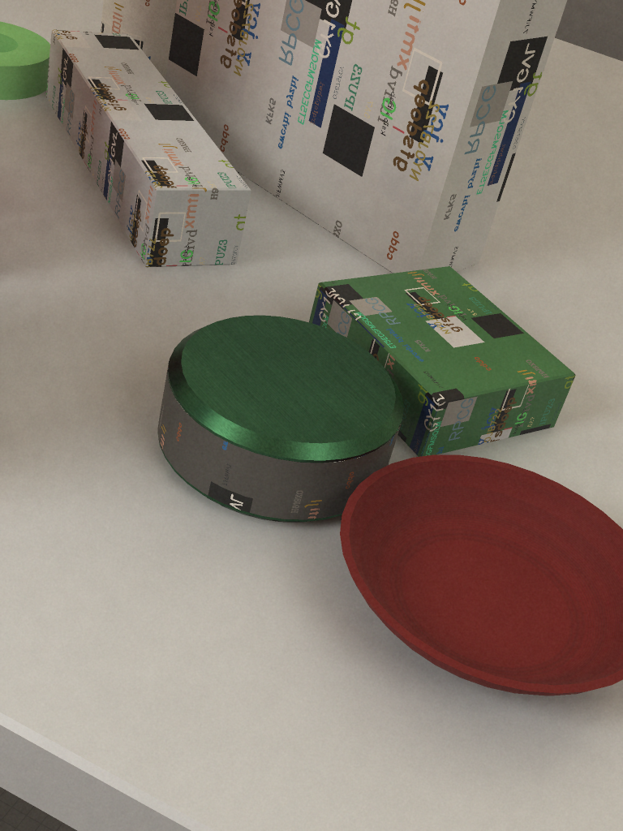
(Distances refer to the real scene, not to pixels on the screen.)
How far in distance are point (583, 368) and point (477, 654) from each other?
0.20m

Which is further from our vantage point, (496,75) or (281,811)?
(496,75)

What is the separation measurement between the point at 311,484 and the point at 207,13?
1.044 feet

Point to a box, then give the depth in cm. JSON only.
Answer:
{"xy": [448, 357], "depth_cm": 45.2}

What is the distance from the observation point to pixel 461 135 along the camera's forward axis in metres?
0.51

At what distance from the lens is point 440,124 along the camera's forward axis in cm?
51.3

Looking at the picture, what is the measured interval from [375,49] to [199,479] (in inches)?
9.53

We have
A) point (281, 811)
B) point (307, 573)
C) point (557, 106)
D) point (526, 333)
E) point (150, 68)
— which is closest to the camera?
point (281, 811)

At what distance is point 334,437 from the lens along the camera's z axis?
0.38 metres

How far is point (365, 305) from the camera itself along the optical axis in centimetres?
47.1

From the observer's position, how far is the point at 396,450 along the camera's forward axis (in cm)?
44.3

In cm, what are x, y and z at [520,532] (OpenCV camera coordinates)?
(7.4, 4.1, 40.7)

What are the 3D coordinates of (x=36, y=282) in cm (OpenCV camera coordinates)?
(-11.6, -5.6, 48.6)

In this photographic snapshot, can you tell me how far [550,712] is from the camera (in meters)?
0.35

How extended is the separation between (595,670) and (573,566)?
5.2cm

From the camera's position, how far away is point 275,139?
1.927 ft

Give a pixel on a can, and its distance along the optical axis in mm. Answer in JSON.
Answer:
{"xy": [277, 416], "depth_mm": 384}

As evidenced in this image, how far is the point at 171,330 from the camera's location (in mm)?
478

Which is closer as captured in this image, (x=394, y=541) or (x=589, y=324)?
(x=394, y=541)
